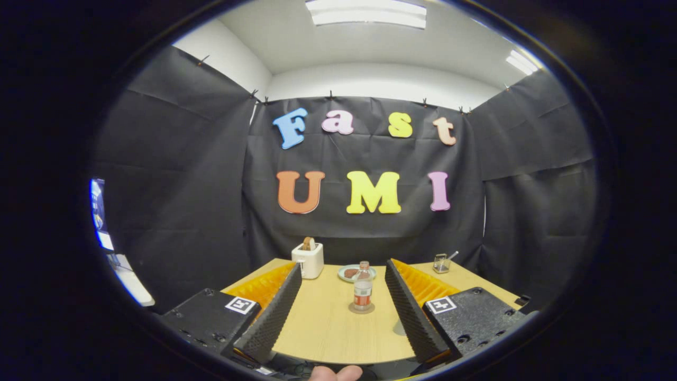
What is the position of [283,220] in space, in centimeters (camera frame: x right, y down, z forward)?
(-39.3, 17.4, 108.1)

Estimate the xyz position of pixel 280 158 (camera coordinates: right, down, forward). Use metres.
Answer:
(-0.460, -0.321, 1.169)

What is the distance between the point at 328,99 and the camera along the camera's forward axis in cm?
127.8

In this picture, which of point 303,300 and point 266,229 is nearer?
point 303,300

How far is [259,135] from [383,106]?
1.057 m

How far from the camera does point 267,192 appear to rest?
1104mm

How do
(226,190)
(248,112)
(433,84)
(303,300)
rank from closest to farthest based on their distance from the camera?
(303,300) → (226,190) → (248,112) → (433,84)

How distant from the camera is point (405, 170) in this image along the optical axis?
1.157m

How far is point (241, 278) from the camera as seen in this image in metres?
0.937

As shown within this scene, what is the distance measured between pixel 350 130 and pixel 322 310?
49.75 inches

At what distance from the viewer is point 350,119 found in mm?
1232

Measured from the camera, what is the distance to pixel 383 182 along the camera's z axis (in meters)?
1.131

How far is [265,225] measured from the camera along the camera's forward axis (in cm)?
106.8

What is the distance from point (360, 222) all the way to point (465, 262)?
3.067 feet

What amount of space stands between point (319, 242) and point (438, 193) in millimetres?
903

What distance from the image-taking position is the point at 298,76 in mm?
1802

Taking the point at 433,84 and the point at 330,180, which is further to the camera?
the point at 433,84

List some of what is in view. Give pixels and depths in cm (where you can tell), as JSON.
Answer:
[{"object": "small glass cup", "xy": [441, 263]}, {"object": "plate", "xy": [341, 273], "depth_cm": 81.0}, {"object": "round brown coaster", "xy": [362, 308], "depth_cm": 47.4}, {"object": "white toaster", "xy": [308, 259], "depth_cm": 73.8}, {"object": "wooden table", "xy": [328, 328]}]
